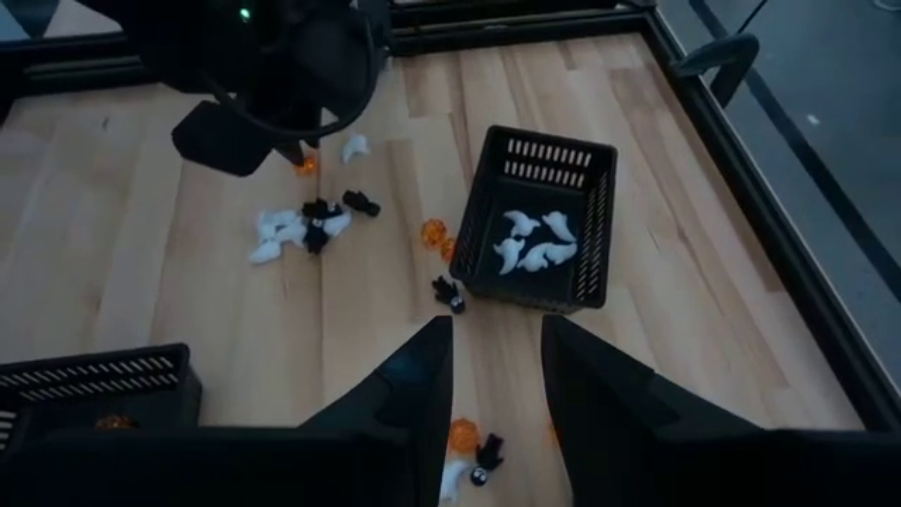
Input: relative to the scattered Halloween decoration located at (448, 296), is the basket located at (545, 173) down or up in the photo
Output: Up
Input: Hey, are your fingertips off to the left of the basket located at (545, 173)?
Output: Yes
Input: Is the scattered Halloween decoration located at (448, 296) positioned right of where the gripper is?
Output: No
